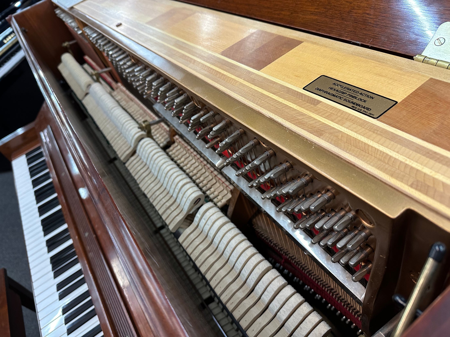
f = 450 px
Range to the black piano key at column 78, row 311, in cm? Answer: 108.8cm
